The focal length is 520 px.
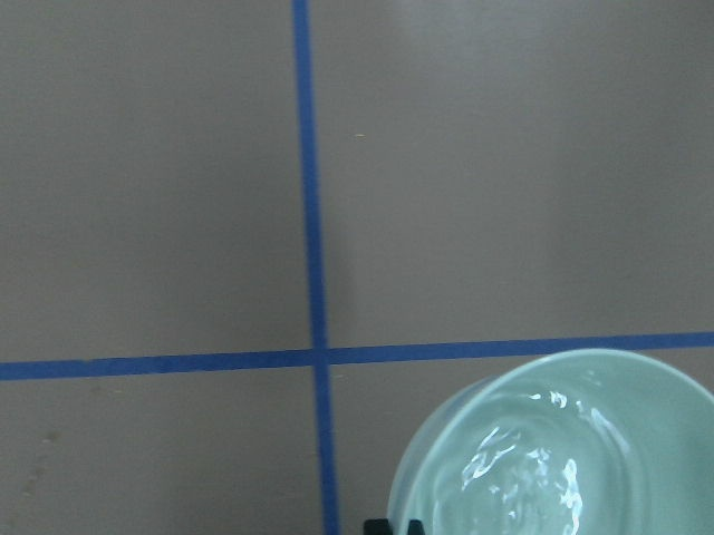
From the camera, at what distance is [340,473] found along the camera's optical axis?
12.61 inches

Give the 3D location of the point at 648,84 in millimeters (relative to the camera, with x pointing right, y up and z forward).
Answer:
(201, 128, 355)

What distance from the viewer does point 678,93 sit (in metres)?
0.358

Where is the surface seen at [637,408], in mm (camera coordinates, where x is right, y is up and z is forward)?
(109, -54, 201)

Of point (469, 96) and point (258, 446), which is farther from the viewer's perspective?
point (469, 96)

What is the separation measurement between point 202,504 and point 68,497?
0.076m

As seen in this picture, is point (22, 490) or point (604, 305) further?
point (604, 305)

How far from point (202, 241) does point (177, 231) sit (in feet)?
0.050

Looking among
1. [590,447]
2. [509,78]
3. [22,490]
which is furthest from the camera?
[509,78]

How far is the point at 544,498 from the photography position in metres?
0.207

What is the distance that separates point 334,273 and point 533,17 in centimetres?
21.7

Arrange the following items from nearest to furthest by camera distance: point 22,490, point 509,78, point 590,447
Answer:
point 590,447 → point 22,490 → point 509,78

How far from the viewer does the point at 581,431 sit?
0.207m

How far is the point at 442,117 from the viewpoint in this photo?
1.095 feet

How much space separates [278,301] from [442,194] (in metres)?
0.124

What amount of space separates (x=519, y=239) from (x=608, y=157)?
8.5 cm

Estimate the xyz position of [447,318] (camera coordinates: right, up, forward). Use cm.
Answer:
(5.8, -3.1, 33.2)

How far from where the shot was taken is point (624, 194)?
0.351 m

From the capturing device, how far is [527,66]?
343mm

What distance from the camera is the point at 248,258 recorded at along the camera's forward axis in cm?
31.5

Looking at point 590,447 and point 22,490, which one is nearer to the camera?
point 590,447

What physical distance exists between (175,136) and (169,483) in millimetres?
206

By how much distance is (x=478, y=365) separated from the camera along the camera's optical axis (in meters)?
0.334
